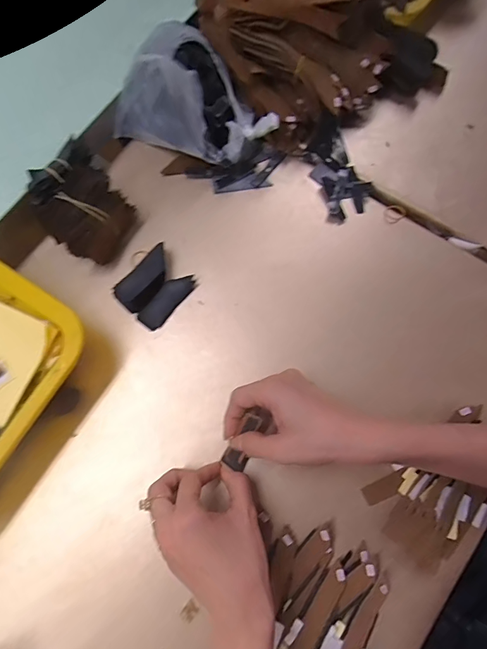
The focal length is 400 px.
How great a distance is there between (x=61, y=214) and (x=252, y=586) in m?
0.368

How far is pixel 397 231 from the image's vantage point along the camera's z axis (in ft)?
1.396

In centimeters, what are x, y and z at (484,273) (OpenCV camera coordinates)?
(24.7, -5.2, 41.2)

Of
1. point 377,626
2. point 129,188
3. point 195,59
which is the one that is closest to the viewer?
point 377,626

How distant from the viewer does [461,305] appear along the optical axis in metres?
0.410

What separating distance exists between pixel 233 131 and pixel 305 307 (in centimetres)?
20.1

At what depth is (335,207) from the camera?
1.417ft

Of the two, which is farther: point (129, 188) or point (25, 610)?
point (129, 188)

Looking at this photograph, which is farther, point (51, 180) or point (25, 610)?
point (51, 180)

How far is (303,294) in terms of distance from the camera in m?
0.422

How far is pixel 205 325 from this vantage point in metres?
0.415

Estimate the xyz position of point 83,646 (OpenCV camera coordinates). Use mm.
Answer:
(-138, 278, 346)

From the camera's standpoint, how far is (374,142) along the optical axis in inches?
17.75

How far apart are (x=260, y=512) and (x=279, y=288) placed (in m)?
0.218

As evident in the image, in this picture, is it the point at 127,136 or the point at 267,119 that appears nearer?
the point at 267,119

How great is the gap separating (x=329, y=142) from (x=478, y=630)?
0.518 m

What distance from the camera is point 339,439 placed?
30.1cm

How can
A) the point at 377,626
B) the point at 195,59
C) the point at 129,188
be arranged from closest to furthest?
the point at 377,626
the point at 195,59
the point at 129,188

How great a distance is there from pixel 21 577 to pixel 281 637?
23.4 cm

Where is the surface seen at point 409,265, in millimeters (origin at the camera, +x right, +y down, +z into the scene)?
(172, -61, 415)

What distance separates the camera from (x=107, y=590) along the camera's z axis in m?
0.356

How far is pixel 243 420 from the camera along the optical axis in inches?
13.90

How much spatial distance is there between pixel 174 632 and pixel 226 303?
300mm
